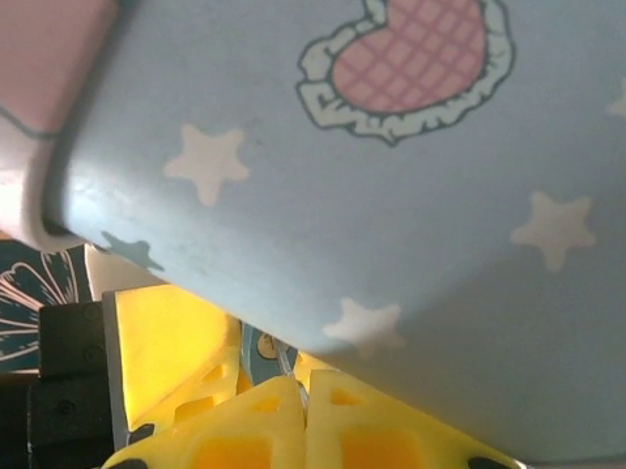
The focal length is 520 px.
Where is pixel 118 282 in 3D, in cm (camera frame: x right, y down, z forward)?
(-7.6, 1.9, 19.9)

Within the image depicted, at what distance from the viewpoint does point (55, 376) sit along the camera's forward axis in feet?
0.545

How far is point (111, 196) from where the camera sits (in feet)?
0.192

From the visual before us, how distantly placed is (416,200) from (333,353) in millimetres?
21

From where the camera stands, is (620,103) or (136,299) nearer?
(620,103)

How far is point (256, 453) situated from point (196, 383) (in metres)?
0.048

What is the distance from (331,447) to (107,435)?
0.125 meters

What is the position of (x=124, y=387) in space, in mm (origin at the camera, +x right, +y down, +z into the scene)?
(-44, 35, 119)

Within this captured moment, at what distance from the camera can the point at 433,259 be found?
55 millimetres

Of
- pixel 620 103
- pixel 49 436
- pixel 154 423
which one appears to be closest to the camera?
pixel 620 103

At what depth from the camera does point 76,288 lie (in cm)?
69.4

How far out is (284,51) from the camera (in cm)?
5.3

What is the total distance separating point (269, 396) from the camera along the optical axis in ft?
0.270

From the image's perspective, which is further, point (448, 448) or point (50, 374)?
point (50, 374)

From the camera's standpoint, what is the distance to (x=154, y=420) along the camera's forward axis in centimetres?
11.6

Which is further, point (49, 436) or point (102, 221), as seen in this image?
point (49, 436)

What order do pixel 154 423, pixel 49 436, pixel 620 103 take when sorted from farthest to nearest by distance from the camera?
1. pixel 49 436
2. pixel 154 423
3. pixel 620 103

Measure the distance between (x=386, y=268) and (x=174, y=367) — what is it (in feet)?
0.250

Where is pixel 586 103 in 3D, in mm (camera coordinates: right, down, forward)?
(26, -13, 50)

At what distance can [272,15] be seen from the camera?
52 millimetres

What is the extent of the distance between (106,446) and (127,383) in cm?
6.2

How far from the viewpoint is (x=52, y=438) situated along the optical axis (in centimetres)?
16.0
